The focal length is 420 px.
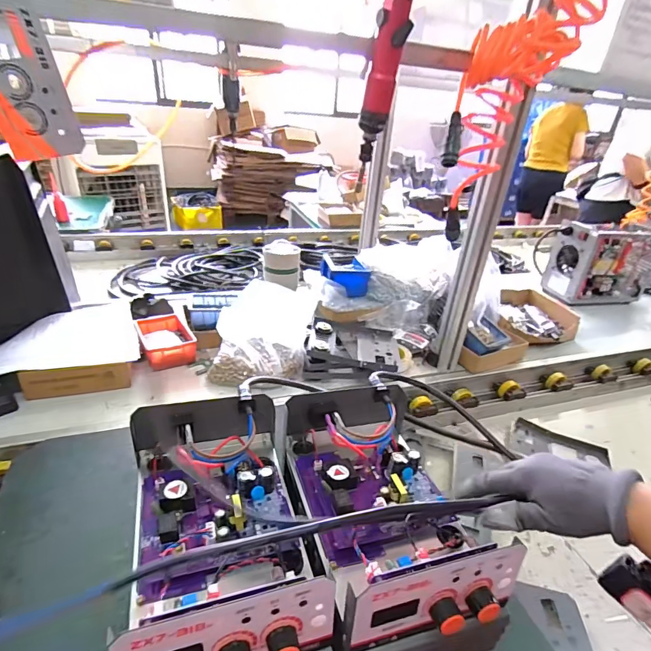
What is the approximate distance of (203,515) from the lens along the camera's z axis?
0.39 metres

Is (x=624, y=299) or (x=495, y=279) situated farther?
(x=495, y=279)

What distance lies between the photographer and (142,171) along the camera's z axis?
2280 millimetres

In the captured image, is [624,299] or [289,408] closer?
[289,408]

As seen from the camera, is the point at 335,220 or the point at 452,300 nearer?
the point at 452,300

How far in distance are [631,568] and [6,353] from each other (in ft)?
3.09

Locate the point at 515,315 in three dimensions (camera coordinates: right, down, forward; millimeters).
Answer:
(520, -19, 1162)

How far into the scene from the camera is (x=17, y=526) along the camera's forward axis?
49.4cm

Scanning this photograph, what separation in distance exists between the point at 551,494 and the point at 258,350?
0.55 m

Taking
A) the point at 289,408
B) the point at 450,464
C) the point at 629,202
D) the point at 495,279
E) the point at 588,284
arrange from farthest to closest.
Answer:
the point at 629,202, the point at 495,279, the point at 588,284, the point at 450,464, the point at 289,408

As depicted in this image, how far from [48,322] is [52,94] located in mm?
507

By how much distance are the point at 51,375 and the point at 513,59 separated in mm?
832

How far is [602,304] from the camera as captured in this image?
4.529 ft

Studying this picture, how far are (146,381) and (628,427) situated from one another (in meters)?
1.03

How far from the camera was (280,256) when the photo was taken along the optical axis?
1082 mm

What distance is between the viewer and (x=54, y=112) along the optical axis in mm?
498

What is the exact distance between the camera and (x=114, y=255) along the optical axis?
4.940ft

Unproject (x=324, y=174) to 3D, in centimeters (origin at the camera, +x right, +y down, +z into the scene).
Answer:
(-0.3, -81.9, 242.5)

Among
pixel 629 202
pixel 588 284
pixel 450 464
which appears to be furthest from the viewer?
pixel 629 202

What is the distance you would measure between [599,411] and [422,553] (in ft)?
2.88

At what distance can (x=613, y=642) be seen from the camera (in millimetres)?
508

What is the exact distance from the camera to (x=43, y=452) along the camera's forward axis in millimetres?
616

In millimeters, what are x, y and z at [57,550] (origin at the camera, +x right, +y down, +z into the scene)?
(-333, 282, 494)
